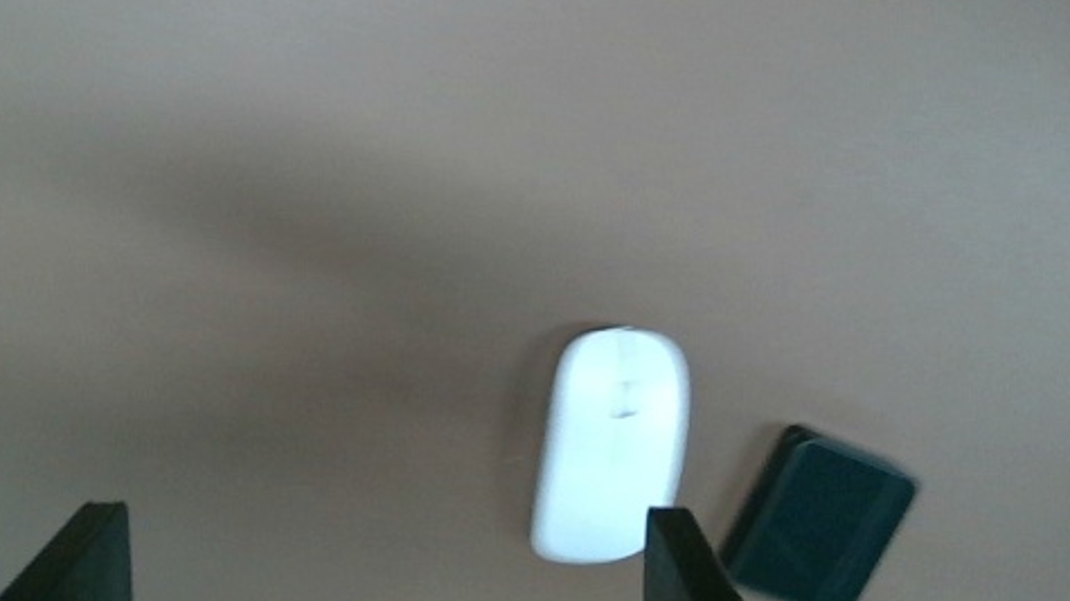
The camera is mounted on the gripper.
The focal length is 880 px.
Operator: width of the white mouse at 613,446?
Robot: about 0.064 metres
